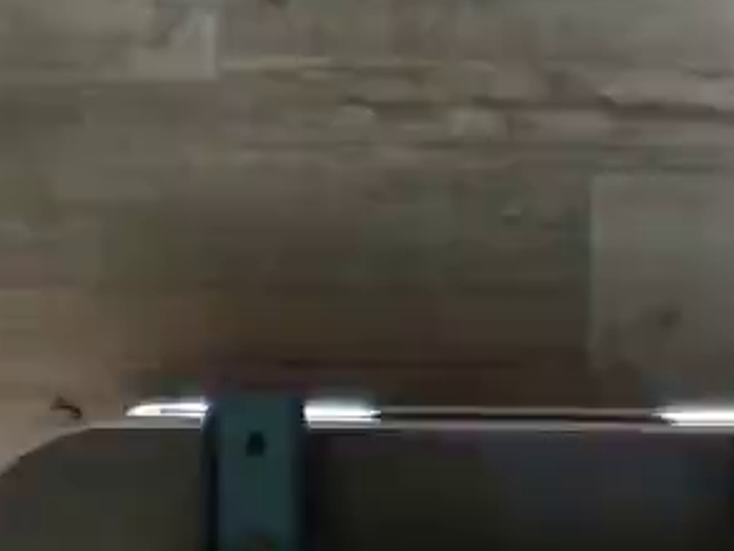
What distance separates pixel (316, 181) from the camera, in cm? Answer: About 99.1 cm from the camera.
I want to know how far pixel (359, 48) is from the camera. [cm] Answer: Close to 98.3 cm.
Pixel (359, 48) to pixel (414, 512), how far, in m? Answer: I get 0.403 m.
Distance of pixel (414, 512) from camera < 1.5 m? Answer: Yep.
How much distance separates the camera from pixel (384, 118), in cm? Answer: 98.5 cm.
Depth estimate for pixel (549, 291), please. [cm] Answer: Estimated at 98.5 cm.
